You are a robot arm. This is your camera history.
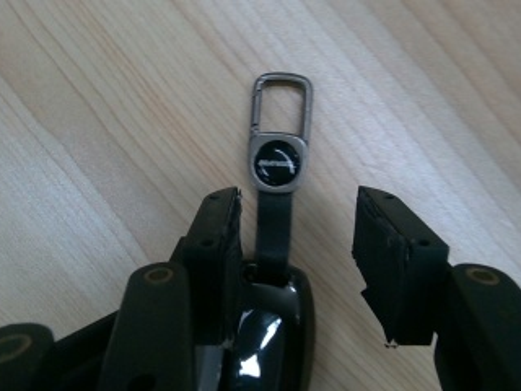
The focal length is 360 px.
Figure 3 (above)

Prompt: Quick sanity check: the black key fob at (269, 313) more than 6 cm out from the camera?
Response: Yep.

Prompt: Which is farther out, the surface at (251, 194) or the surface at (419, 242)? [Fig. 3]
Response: I'd go with the surface at (251, 194).

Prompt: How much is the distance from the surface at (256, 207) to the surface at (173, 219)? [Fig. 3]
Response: About 3.1 cm apart.

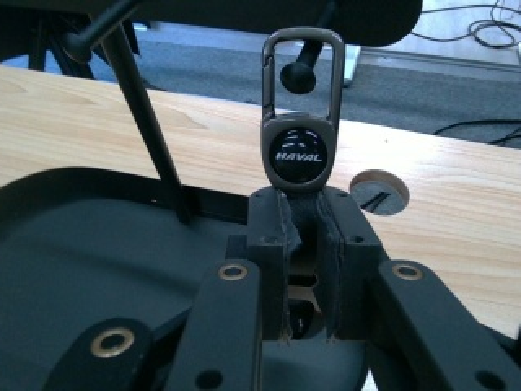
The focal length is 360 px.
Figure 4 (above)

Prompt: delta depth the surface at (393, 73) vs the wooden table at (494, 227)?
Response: 126.6 cm, approximately.

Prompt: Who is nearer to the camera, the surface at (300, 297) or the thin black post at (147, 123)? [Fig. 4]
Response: The surface at (300, 297) sits closer.

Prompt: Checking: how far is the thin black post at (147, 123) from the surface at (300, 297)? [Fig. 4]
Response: Close to 13.8 cm.

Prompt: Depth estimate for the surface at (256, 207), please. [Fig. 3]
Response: Looks like 13.1 cm.

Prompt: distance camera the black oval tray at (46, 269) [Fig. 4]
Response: 26.1 cm, roughly.

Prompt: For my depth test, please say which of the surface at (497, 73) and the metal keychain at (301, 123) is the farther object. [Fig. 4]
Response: Farther: the surface at (497, 73)

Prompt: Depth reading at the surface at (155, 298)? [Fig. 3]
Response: 6.2 cm, roughly.

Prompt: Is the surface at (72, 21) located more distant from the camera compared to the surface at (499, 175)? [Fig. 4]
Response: Yep.

